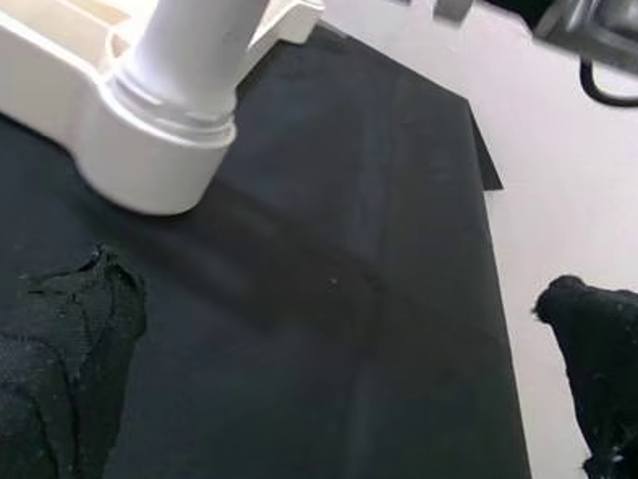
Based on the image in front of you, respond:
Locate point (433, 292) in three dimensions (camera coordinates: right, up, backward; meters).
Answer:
(0.062, -0.028, -0.365)

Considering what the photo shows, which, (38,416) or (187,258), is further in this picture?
(187,258)

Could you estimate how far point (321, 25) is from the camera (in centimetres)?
66.4

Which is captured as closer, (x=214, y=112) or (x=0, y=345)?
(x=0, y=345)

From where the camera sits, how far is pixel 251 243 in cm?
31.0

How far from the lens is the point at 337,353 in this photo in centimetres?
28.4

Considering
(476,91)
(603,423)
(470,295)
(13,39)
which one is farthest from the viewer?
(476,91)

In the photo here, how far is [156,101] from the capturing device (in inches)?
10.04

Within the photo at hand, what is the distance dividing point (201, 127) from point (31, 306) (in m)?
0.19

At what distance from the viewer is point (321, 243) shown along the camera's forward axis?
1.124 ft

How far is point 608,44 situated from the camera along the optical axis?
0.676 feet

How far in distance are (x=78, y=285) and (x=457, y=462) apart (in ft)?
0.73

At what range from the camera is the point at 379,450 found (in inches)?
10.00

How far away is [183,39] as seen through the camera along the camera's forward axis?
0.24 metres

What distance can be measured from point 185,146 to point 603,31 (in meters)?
0.16

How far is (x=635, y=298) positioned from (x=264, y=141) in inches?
12.74

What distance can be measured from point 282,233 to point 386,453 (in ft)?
0.40

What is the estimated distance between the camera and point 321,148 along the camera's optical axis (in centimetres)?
43.3

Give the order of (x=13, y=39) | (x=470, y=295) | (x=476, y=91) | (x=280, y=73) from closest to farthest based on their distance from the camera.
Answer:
1. (x=13, y=39)
2. (x=470, y=295)
3. (x=280, y=73)
4. (x=476, y=91)

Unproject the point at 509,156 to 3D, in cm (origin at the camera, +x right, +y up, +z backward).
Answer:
(20.3, 8.9, -70.8)

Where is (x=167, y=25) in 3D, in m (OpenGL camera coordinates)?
(-0.057, 0.081, -0.245)

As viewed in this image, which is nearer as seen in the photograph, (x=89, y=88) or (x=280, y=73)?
(x=89, y=88)

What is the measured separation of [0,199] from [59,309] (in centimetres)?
19.0
